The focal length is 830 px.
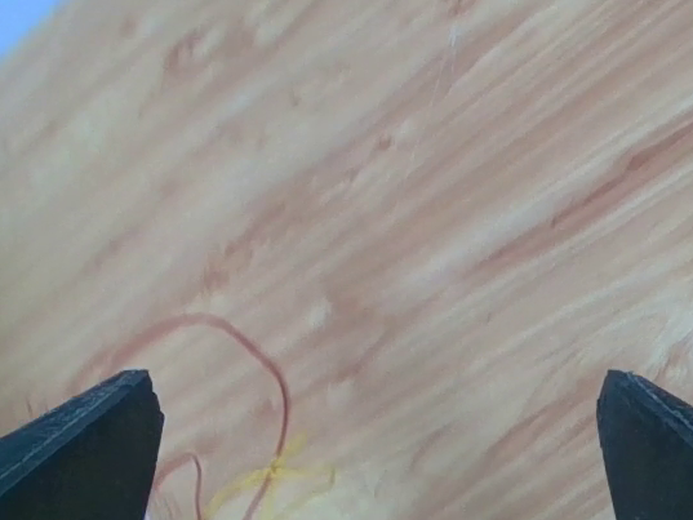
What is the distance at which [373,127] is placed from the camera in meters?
0.544

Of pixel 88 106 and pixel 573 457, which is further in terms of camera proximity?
pixel 88 106

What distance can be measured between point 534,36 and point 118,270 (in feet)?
1.095

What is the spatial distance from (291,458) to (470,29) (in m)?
0.291

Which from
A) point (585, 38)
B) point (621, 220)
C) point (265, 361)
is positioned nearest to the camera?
point (621, 220)

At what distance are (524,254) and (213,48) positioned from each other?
308 millimetres

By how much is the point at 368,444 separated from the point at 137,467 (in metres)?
0.348

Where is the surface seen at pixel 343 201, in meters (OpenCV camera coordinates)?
(-0.001, -0.037, 0.538)

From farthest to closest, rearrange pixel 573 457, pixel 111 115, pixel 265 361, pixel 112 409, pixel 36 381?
pixel 111 115, pixel 36 381, pixel 265 361, pixel 573 457, pixel 112 409

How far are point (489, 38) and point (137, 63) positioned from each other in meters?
0.299

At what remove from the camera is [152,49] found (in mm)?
673

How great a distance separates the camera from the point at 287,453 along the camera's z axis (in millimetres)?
499

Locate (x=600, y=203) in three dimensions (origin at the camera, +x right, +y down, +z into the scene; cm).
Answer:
(14.0, -3.1, 45.4)

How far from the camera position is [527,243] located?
0.468 m

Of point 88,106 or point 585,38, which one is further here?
point 88,106

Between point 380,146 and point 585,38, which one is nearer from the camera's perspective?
point 585,38

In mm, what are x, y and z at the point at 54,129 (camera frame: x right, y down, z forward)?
(-240, -107, 702)

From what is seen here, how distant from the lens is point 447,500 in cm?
44.3

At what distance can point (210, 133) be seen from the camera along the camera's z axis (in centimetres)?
61.3

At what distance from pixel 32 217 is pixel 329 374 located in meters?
0.318

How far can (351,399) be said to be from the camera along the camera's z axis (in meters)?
0.490

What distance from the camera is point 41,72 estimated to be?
2.407 feet

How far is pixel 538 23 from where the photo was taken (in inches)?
20.05
